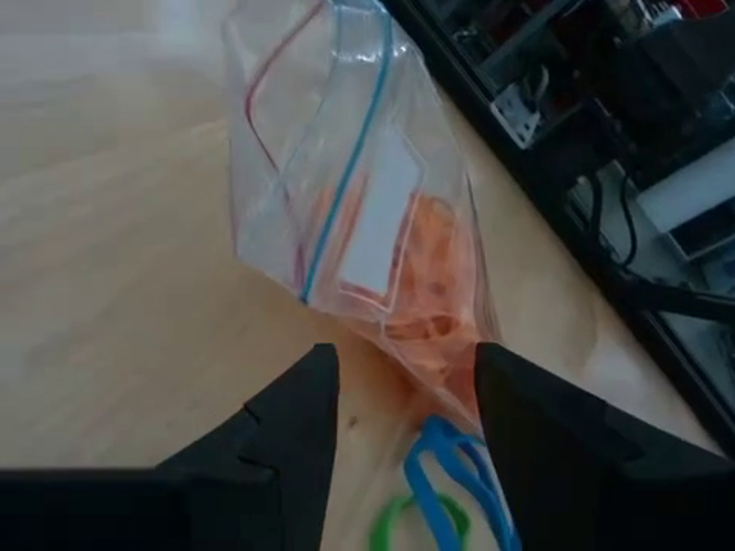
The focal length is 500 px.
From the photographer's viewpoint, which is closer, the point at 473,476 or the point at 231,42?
the point at 473,476

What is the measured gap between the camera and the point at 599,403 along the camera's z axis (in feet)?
0.252

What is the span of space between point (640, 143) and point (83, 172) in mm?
415

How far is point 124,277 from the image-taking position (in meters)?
0.129

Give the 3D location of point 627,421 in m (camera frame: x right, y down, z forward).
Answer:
(0.037, 0.021, 0.070)

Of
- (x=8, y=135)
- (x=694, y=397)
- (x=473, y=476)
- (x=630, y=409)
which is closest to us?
(x=8, y=135)

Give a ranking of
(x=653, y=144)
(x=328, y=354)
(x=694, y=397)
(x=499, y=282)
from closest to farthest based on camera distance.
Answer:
1. (x=328, y=354)
2. (x=499, y=282)
3. (x=653, y=144)
4. (x=694, y=397)

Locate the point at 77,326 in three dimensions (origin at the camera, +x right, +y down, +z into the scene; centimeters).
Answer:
(-6.7, 1.2, 11.4)

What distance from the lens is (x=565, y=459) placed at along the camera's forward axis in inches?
2.71

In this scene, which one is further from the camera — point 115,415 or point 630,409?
point 630,409

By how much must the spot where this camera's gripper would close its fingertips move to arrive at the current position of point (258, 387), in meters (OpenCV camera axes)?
(-0.041, 0.012, 0.031)

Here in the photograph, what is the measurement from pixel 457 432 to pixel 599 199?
36.4 centimetres

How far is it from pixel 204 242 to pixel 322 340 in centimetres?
5.0

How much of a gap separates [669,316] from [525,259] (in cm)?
28.8

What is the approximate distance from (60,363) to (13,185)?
1.87 inches

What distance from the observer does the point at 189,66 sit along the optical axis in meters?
0.194

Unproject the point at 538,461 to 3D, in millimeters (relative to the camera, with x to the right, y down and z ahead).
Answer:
(27, 29, 76)

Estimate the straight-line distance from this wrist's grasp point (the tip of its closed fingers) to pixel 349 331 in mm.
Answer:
74

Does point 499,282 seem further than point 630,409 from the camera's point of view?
No

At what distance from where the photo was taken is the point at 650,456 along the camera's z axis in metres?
0.060

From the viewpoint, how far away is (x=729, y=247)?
4.556 m

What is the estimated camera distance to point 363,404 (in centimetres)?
16.7

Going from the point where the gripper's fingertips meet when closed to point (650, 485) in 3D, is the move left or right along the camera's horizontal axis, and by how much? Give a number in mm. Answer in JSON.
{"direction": "right", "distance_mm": 21}

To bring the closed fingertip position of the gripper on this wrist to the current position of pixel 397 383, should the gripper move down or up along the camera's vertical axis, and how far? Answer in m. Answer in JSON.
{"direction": "down", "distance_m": 0.020}

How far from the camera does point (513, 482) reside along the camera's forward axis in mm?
86

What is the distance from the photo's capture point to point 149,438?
112 millimetres

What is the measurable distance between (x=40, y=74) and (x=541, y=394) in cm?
15.9
